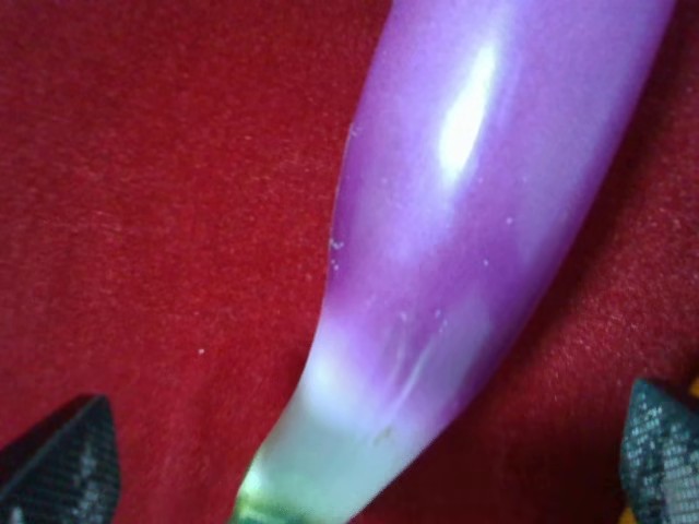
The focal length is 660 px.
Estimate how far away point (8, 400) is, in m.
0.19
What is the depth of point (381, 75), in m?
0.12
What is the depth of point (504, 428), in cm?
18.0
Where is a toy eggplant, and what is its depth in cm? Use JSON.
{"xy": [498, 103], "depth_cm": 11.4}
